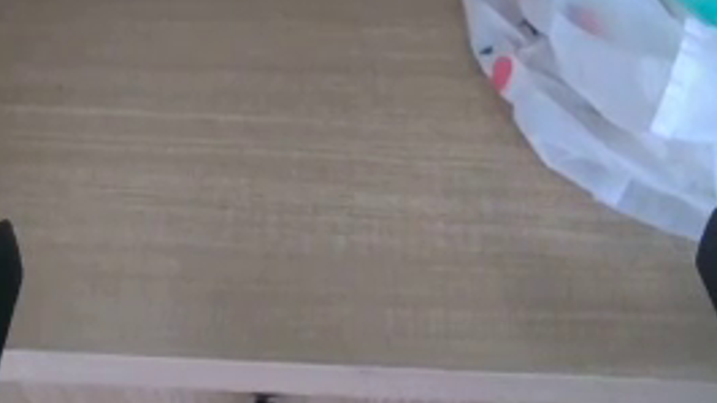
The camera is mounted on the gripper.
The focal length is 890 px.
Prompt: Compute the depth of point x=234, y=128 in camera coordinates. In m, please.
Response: Approximately 0.415 m

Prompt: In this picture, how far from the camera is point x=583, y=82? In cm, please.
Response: Approximately 35.9 cm

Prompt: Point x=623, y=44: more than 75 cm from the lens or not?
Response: No

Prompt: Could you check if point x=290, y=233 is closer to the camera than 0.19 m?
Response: No

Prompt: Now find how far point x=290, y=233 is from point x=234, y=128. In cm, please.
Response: Approximately 6.5 cm

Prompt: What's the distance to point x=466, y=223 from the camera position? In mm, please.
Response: Approximately 395 mm

